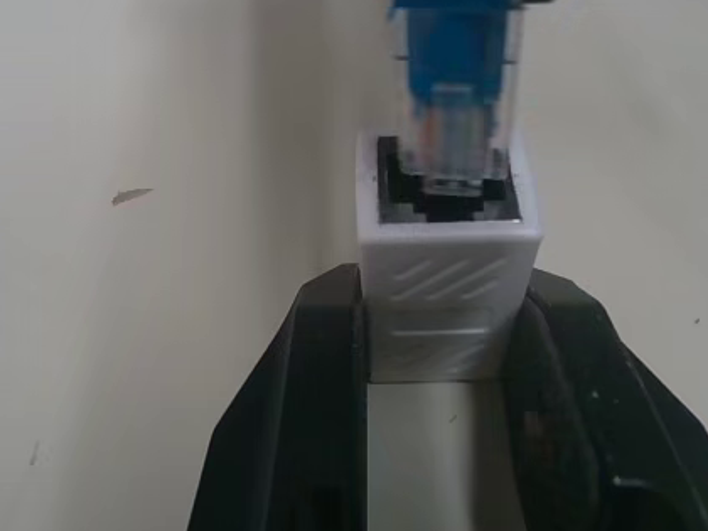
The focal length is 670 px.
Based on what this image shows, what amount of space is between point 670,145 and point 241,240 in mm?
79

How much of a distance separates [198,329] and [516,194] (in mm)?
54

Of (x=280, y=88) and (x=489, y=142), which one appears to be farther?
(x=280, y=88)

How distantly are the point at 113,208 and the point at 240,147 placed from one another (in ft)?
0.083

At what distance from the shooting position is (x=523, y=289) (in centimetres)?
7.9

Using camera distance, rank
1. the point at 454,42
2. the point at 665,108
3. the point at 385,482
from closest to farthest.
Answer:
the point at 454,42 → the point at 385,482 → the point at 665,108

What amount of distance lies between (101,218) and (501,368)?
2.82 inches

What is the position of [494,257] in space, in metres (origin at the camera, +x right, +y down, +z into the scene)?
(0.016, -0.001, 0.075)

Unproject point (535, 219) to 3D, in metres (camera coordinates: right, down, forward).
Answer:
(0.020, -0.005, 0.073)

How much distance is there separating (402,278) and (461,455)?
0.095ft

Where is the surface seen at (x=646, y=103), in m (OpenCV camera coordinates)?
(0.056, -0.031, 0.123)

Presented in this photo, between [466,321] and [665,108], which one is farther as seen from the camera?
[665,108]

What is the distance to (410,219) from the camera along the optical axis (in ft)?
0.243

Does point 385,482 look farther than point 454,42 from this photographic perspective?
Yes

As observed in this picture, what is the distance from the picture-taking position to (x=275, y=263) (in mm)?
110

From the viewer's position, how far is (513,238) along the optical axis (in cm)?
7.3

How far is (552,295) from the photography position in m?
0.080

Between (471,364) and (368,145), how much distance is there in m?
0.033

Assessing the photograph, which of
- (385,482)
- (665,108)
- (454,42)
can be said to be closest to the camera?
(454,42)

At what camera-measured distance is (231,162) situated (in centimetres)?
12.2

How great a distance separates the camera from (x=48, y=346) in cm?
10.3

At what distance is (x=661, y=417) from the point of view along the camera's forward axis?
6.4cm

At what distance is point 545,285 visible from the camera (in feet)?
0.274
